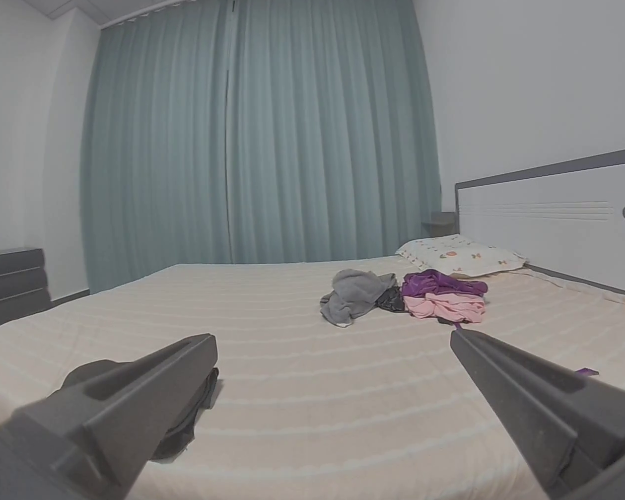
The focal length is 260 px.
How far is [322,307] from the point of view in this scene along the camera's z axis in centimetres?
79.7

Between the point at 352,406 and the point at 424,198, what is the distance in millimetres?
1831

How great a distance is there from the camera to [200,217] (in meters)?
1.967

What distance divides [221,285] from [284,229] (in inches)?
33.27

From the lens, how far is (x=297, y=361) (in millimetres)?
562

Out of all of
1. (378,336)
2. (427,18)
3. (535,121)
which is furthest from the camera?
(427,18)

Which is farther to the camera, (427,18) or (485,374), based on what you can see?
(427,18)

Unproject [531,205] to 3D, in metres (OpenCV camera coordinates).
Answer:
(0.939, -0.158, 0.874)

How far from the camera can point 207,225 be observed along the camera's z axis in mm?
1973

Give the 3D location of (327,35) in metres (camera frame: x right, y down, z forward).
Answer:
(0.105, -1.777, 1.692)

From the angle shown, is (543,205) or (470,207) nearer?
(543,205)

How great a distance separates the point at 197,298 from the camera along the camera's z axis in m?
1.007

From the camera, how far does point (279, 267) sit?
1594 mm

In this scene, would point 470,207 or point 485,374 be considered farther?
point 470,207

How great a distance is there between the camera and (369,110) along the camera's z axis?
1.781 m

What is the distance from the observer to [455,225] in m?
1.624

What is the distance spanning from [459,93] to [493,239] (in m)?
0.966

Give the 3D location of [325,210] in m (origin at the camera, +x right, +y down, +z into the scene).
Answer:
(0.101, -0.293, 1.920)

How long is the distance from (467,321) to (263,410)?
558mm

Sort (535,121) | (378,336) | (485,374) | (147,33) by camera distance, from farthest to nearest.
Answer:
(147,33) > (535,121) > (378,336) > (485,374)

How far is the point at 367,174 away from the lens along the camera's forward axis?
1863mm

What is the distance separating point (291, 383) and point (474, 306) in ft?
1.764

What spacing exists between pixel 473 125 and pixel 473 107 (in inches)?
4.51
